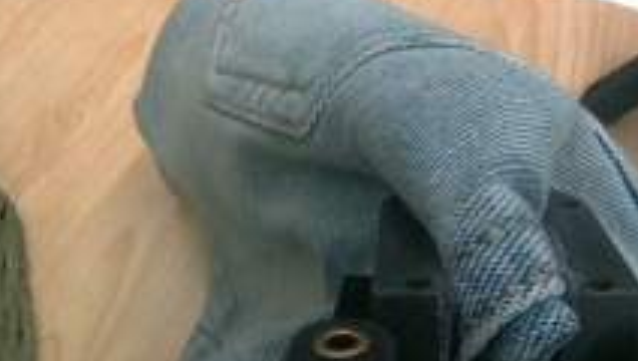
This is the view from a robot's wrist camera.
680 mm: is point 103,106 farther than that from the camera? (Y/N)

N

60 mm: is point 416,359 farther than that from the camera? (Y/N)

Y

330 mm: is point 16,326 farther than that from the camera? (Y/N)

N

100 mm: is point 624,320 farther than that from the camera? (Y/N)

N

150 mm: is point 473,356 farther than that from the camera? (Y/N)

N

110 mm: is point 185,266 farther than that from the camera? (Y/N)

Y

